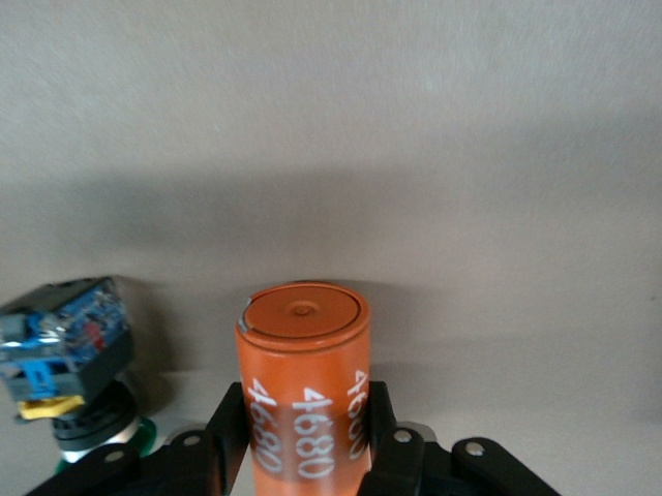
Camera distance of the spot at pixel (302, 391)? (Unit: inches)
4.8in
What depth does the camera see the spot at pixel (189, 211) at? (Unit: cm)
15.3cm
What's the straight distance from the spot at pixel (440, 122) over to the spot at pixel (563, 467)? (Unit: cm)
16.5cm
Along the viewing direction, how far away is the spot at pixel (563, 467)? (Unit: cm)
18.2cm
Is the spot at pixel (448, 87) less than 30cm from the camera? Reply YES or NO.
YES
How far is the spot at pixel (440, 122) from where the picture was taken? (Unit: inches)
5.4in
